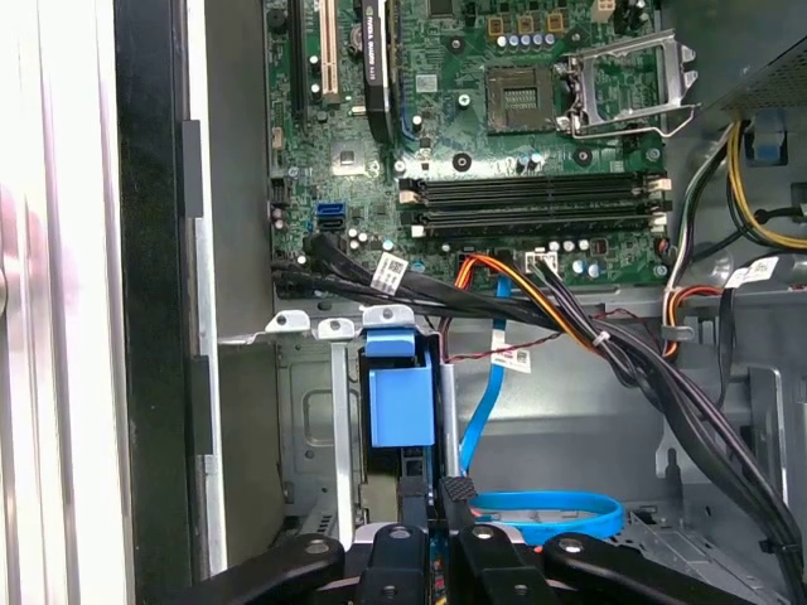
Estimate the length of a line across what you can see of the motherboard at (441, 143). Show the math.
Physical span ≈ 24.3 cm
Edge pixels: (270, 143), (662, 143)
Span in the image = 662 - 270 = 392 px
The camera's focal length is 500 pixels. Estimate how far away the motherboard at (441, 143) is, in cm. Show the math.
Depth = focal length · physical span / span in the image = 500 · 24.3 / 392 = 31.0 cm
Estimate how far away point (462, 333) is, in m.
0.326
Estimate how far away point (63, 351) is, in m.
0.337
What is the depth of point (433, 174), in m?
0.314
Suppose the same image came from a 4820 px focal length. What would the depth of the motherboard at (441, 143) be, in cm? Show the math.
Depth = focal length · physical span / span in the image = 4820 · 24.3 / 392 = 298.8 cm
